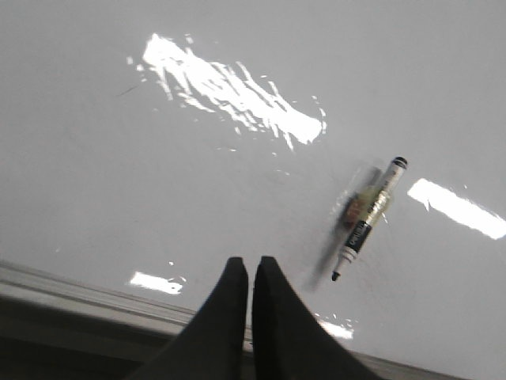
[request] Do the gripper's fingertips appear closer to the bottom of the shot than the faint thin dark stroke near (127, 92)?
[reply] Yes.
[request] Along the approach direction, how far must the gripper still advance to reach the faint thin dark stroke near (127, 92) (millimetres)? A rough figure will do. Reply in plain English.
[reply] Roughly 170 mm ahead of the tips.
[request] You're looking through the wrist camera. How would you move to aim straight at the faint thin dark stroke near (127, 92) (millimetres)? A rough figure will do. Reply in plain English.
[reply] I'd say 82 mm left and 31 mm up.
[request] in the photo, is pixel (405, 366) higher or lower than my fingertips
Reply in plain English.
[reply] In the photo, pixel (405, 366) appears lower than the fingertips.
